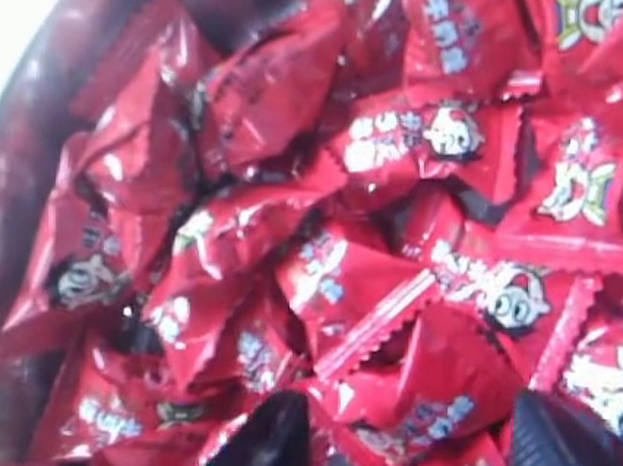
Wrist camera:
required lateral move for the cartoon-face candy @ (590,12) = right
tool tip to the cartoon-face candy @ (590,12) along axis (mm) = 26
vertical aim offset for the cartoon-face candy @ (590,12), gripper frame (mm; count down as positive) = -67
